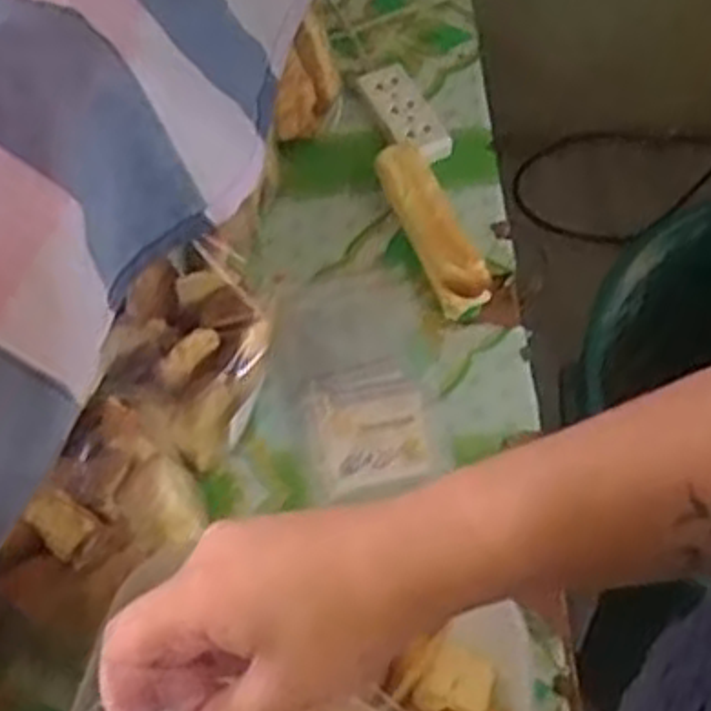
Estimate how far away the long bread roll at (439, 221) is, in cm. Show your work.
Endpoints: (392, 143), (476, 311)
Physical span: about 14.9 cm
Span in pixels = sqrt((476 - 392)^2 + (311 - 143)^2) = 188 px
Focal length: about 1110 px
Depth = focal length * physical span / span in pixels = 1110 * 14.9 / 188 = 88.0 cm
